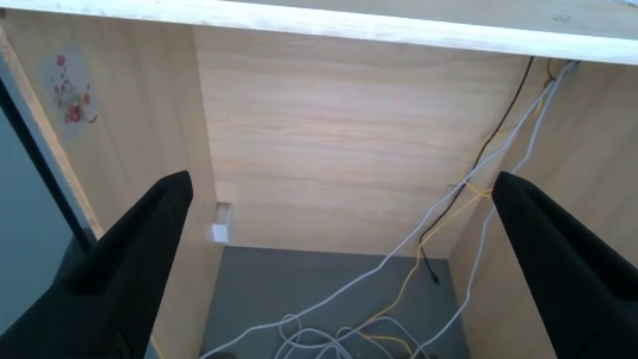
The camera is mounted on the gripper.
Prompt: How far back from the lens is the spot at pixel (400, 215) (mm)? Tell me briefly.
Response: Around 1162 millimetres.

Prompt: How far back from the lens is the spot at pixel (611, 87) (mm)? Tell me briefly.
Response: Around 702 millimetres.

Prompt: How far back from the lens is the spot at pixel (546, 119) (mm)? Tell me briefly.
Response: Around 858 millimetres.

Prompt: How far back from the lens is the spot at pixel (588, 30) (mm)? Tell me briefly.
Response: Around 290 millimetres.

